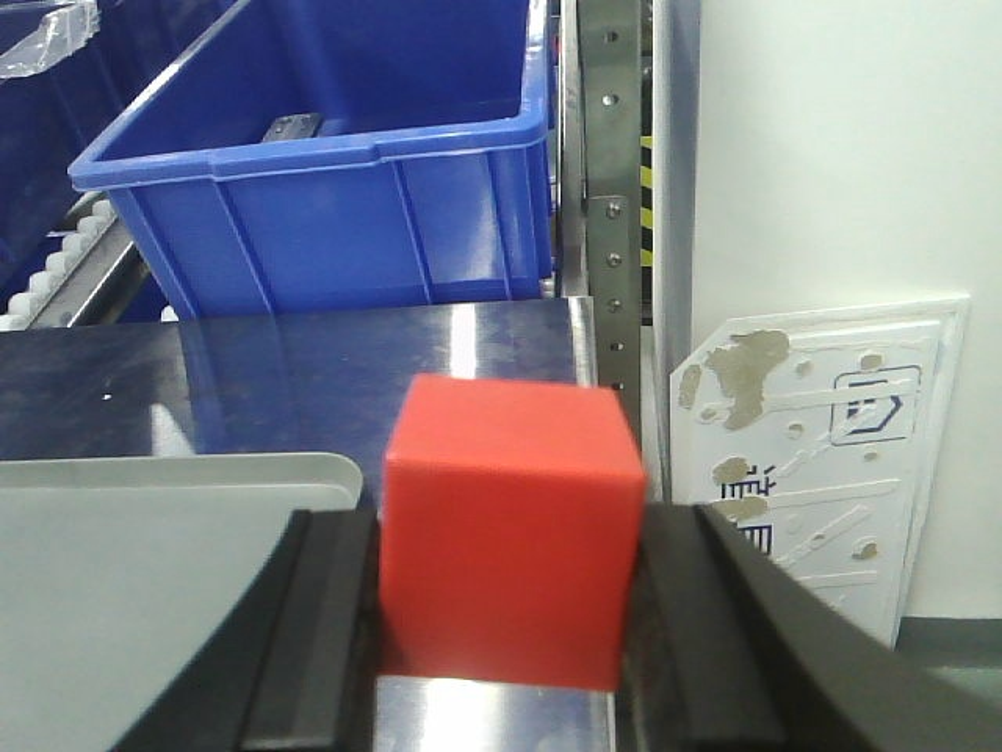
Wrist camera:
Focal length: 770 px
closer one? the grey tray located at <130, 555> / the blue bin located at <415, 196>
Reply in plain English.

The grey tray is in front.

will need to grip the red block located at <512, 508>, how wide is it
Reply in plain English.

My estimate is 3.2 cm.

